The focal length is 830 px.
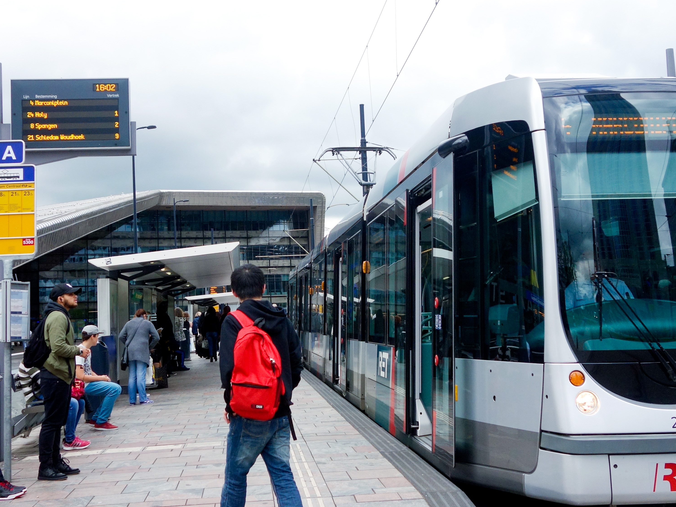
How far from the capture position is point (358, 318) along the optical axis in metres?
10.9

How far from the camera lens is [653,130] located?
5.61m

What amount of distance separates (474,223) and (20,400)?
17.7ft

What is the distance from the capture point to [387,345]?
884 cm

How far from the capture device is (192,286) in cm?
2431

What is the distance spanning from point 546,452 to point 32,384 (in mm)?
5679

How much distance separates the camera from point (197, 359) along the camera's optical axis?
32848mm

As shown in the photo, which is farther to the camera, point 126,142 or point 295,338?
point 126,142

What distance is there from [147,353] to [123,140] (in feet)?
11.8

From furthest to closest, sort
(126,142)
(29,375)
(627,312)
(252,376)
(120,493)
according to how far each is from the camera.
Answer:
(126,142) > (29,375) > (120,493) > (627,312) > (252,376)

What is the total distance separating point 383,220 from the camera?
920 centimetres

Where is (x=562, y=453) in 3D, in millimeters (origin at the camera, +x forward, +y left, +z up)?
(5067, -1347, -1204)

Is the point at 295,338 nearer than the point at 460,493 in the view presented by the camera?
Yes

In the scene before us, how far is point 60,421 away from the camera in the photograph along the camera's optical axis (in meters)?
6.94

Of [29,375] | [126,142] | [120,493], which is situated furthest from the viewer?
[126,142]

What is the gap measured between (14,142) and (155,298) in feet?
44.7

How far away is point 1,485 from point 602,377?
4.41m

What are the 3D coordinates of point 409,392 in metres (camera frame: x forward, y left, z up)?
(7.65, -0.65, -1.27)

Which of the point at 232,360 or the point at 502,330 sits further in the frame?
the point at 502,330

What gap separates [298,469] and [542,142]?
11.2 ft

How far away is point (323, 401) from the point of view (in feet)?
41.4

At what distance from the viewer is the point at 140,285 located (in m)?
18.3

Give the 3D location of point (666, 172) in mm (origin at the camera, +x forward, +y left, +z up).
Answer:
(5521, -2151, 529)
